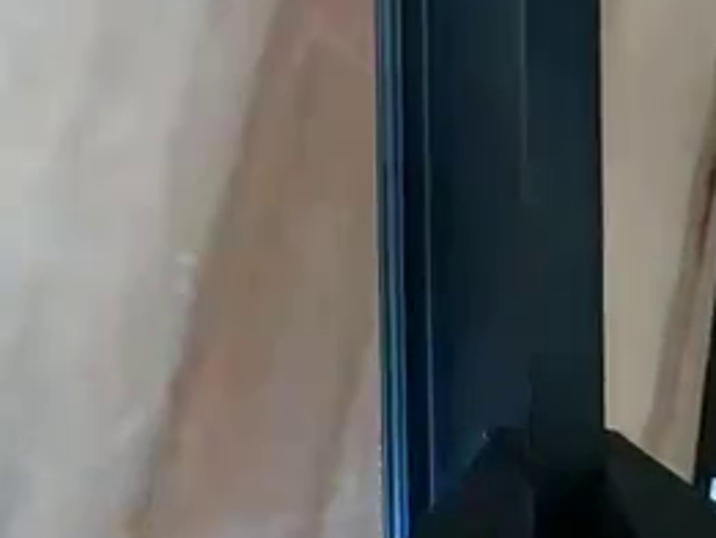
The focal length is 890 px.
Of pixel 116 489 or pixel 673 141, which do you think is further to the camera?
pixel 673 141

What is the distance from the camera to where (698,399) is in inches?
7.74

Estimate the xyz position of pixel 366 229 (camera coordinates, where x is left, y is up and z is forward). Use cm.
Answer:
(-0.2, 0.6, 14.0)

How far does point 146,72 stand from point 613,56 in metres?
0.10

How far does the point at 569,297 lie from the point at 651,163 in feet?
0.36

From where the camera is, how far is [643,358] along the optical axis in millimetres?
183

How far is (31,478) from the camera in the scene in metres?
0.11

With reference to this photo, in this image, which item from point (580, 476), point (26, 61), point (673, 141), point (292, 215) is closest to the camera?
point (580, 476)

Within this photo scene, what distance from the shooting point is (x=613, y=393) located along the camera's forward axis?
0.18 m

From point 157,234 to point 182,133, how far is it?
0.046 ft

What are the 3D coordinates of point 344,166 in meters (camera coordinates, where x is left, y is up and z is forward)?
(0.002, 0.016, 0.137)

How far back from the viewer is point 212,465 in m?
0.12

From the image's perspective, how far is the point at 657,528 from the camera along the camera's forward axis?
72mm

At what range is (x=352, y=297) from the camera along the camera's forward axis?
0.454ft

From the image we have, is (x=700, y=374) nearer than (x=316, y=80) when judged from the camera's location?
No

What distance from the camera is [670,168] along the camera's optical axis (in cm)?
18.8

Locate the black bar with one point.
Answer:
(489, 399)

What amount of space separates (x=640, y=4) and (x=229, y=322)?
0.11m
